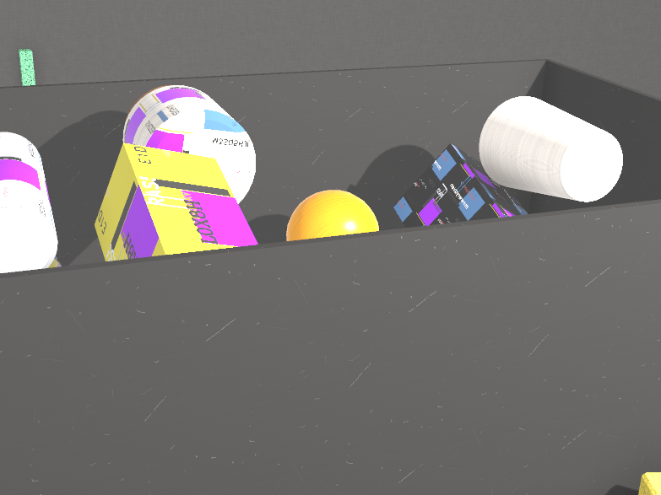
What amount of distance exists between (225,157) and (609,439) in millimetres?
328

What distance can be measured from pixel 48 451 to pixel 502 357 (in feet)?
0.844

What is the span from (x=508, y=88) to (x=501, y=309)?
0.457 metres

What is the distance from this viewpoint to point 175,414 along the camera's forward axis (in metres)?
0.486

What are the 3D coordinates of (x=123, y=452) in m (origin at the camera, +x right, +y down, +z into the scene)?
(-0.107, 0.106, 0.483)

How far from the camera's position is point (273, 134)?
87.1 cm

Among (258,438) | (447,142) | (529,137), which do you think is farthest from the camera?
(447,142)

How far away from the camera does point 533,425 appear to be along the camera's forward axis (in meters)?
0.576

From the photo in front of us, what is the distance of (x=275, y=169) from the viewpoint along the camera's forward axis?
88.5cm

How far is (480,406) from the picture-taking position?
556mm

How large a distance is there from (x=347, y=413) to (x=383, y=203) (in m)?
0.439

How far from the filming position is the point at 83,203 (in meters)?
0.833

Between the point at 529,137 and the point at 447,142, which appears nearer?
the point at 529,137

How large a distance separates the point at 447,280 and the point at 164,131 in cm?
25.5

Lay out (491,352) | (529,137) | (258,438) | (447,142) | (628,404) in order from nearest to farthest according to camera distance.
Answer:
(258,438) < (491,352) < (628,404) < (529,137) < (447,142)

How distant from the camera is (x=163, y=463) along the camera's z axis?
0.494 metres

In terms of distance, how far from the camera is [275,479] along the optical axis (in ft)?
1.718

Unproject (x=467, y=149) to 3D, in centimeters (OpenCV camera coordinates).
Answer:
(13.9, -9.9, 94.9)

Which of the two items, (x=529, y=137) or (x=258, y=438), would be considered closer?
(x=258, y=438)

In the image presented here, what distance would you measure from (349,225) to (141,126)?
0.667 feet

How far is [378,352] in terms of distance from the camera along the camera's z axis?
516mm

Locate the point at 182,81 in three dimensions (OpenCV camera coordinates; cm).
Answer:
(-13.0, -14.6, 82.3)
